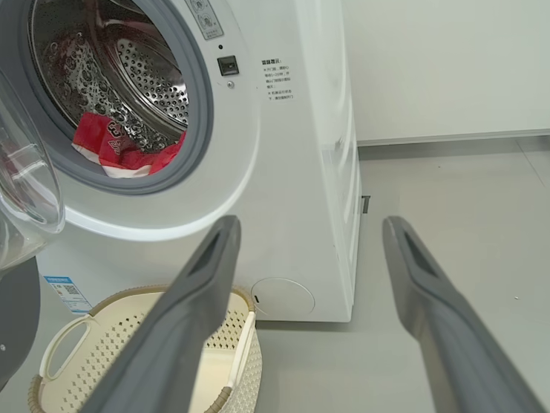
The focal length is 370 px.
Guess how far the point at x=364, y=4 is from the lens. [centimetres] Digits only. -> 85.2
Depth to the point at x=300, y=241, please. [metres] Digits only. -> 0.520
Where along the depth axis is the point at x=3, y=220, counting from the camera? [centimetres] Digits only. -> 33.2
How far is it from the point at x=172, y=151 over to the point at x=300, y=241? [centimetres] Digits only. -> 22.6
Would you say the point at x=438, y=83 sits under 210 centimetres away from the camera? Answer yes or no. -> Yes
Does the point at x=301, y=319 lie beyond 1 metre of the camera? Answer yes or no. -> No
